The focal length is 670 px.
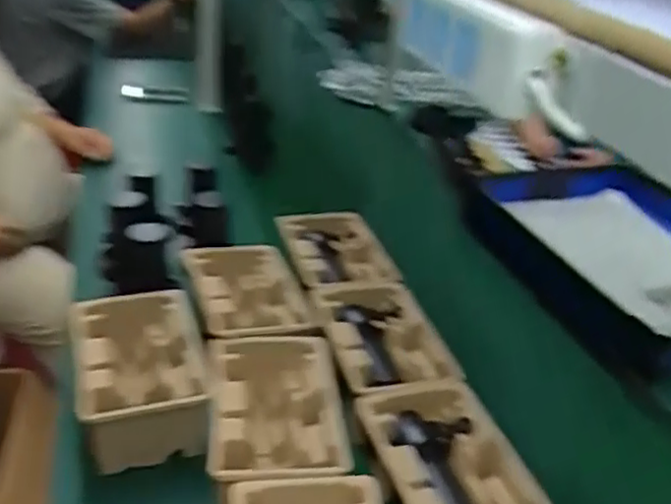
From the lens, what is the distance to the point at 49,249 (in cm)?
132.6

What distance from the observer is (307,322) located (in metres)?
0.90

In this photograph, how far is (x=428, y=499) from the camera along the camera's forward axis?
0.69 m

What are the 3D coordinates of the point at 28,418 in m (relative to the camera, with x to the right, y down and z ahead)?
(-0.611, 0.331, 1.330)

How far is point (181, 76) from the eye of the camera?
161.5cm

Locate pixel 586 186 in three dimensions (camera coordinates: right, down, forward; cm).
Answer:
(56.8, -14.8, 151.2)

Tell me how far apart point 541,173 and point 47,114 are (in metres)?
1.04

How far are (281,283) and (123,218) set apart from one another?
25.6cm

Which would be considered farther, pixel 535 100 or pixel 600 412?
pixel 600 412

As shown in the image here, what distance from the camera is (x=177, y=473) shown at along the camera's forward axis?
799 mm

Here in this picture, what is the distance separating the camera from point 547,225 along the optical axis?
1.56 m

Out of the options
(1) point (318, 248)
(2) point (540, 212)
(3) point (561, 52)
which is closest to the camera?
(3) point (561, 52)

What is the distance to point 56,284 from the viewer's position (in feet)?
4.34

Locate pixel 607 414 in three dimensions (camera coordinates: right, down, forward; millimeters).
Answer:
(507, 304, 1247)

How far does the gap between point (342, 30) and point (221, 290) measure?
1.67 m

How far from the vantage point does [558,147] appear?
1658 millimetres

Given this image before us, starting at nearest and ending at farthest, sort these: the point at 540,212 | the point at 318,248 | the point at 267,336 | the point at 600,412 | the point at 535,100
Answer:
the point at 535,100 < the point at 267,336 < the point at 318,248 < the point at 600,412 < the point at 540,212

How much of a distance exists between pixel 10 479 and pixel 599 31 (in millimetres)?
1338

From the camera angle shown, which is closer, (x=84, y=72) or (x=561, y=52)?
(x=561, y=52)

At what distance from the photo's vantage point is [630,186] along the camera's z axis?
5.047 ft

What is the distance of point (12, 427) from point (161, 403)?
75.8 centimetres

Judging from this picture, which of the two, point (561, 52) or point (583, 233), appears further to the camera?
point (583, 233)

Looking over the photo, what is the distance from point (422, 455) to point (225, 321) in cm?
30.1
